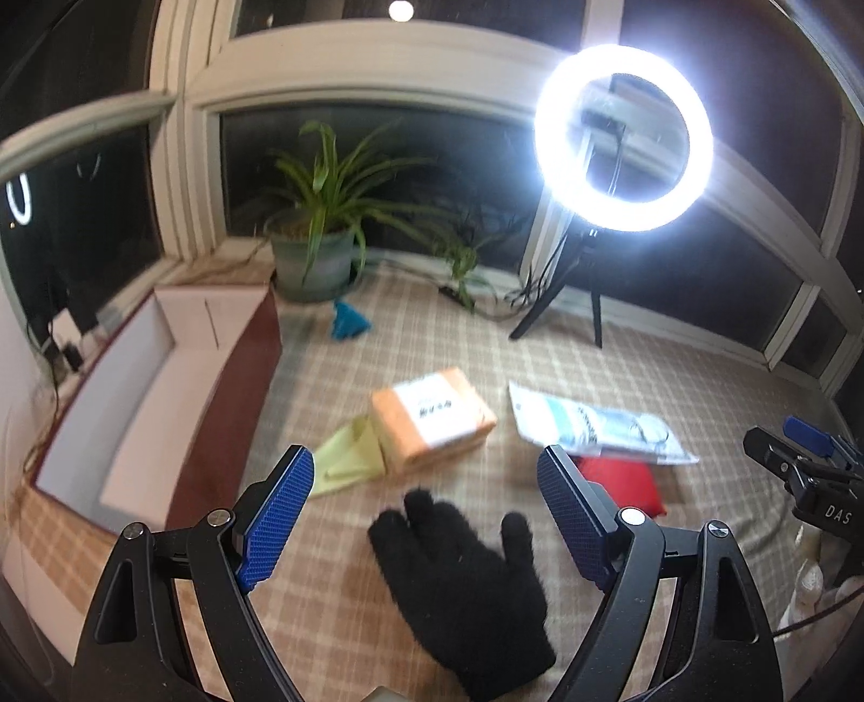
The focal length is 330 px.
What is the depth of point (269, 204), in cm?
55.6
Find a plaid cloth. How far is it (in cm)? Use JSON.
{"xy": [331, 620], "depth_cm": 19.4}
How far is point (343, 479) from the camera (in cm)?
28.9
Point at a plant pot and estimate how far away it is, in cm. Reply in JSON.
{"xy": [328, 278], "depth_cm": 47.8}
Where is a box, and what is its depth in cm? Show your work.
Pixel: (427, 420)
Endpoints: (420, 377), (446, 459)
Size in the image = √((446 − 420)² + (459 − 377)²) = 86 px
True size ≈ 8.7 cm
Depth = focal length × true size ÷ size in the image = 330 × 8.7 ÷ 86 = 33.4 cm
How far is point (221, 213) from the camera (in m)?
0.55
